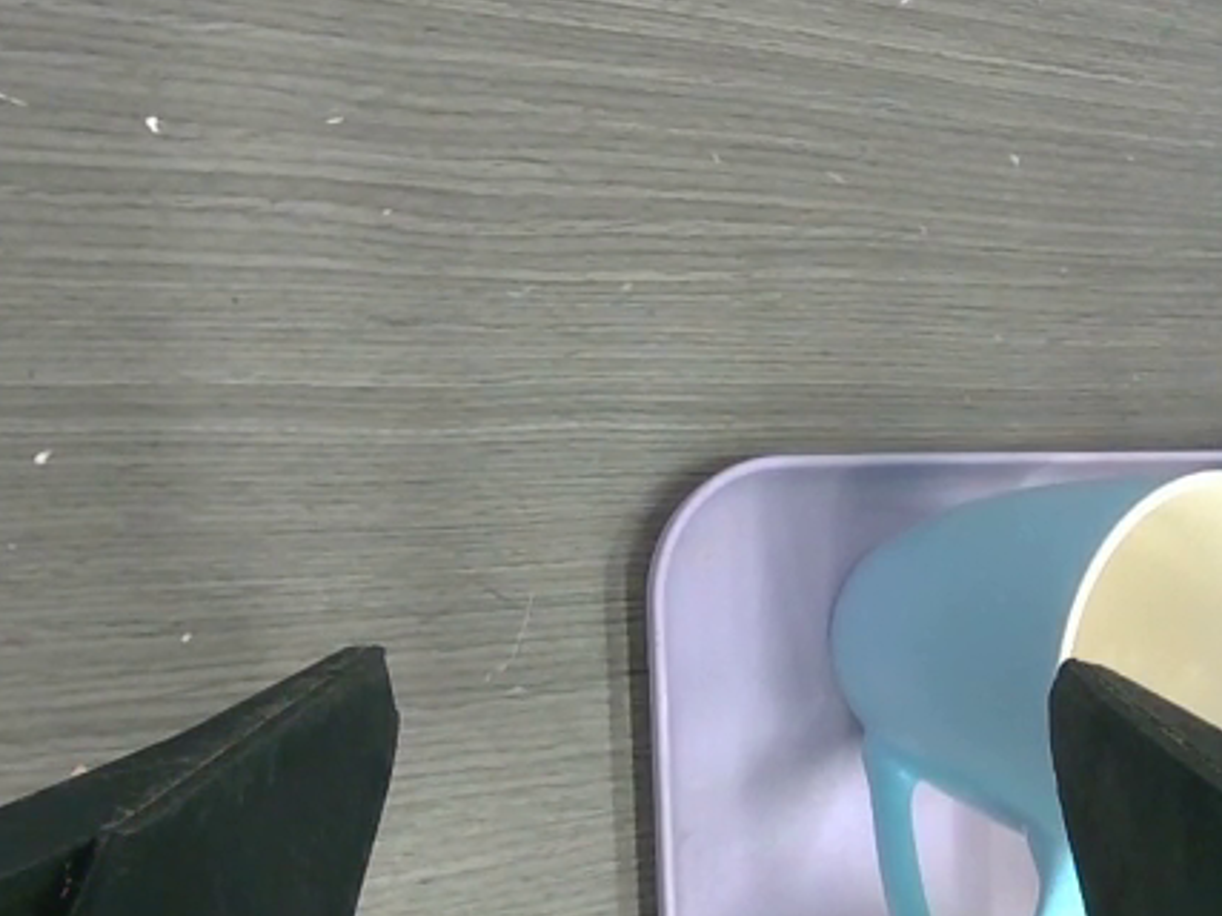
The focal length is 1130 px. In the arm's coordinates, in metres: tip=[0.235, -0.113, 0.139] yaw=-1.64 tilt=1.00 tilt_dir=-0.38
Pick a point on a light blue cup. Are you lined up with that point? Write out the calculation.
Light blue cup: at (1197, 585)
Spot straight below the gripper: (495, 643)
Error right in the image ≈ 0.135 m
Error up in the image ≈ 0.014 m
Image right, in the arm's axes = (cos(yaw), sin(yaw)) = (cos(-1.64), sin(-1.64)) = (-0.069, -0.998)
Image up, in the arm's axes = (-sin(yaw), cos(yaw)) = (0.998, -0.069)
Move = error right · image right + error up · image up = 0.135 · (-0.069, -0.998) + 0.014 · (0.998, -0.069) = (0.005, -0.136) m
Goal = tip + move = (0.235, -0.113) + (0.005, -0.136) = (0.240, -0.249) m
Length of the move = √(0.005² + (-0.136)²) = 0.136 m
Lined up (within 0.02 m)? 0.136 ≥ 0.02, so no
